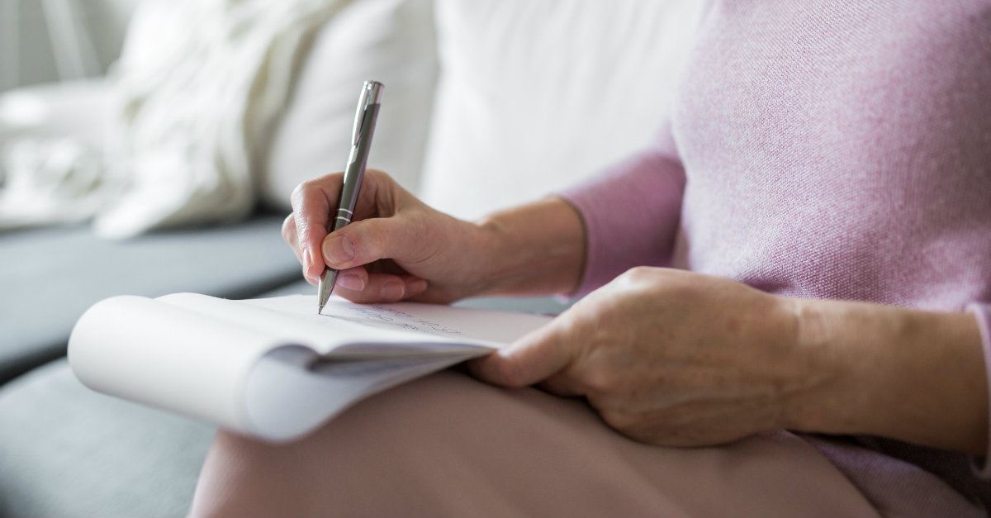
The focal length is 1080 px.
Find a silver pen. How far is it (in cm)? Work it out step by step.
Position in the image: (353, 173)
Edges: (318, 314), (376, 82)
Apparent size = √((376 - 318)² + (314 - 82)²) = 239 px
Actual size ≈ 14.5 cm
Distance from the camera = focal length · actual size / apparent size = 1080 · 14.5 / 239 = 65.5 cm
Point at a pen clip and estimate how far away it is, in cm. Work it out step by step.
Position in the image: (362, 107)
Edges: (351, 144), (375, 82)
Apparent size = √((375 - 351)² + (144 - 82)²) = 66 px
Actual size ≈ 4.1 cm
Distance from the camera = focal length · actual size / apparent size = 1080 · 4.1 / 66 = 67.1 cm
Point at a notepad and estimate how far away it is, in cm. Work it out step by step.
Position in the image: (274, 354)
Edges: (73, 361), (548, 317)
Apparent size = √((548 - 73)² + (361 - 317)²) = 477 px
Actual size ≈ 22.1 cm
Distance from the camera = focal length · actual size / apparent size = 1080 · 22.1 / 477 = 50.0 cm
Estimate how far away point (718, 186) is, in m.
0.645
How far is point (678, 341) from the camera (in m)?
0.538
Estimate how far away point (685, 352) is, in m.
0.539
